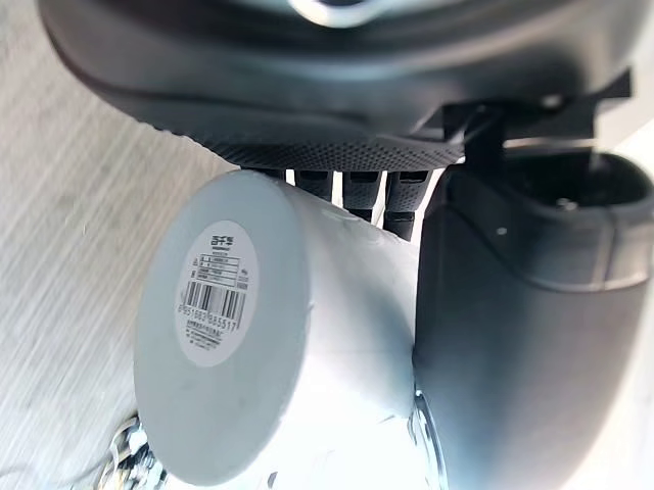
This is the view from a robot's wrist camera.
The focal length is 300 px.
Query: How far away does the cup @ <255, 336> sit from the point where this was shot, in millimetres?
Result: 55 millimetres
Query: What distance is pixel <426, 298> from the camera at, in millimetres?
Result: 57 millimetres
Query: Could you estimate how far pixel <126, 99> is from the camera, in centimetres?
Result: 5 centimetres
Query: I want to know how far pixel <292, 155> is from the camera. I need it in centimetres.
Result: 8 centimetres
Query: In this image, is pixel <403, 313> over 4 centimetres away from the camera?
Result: yep
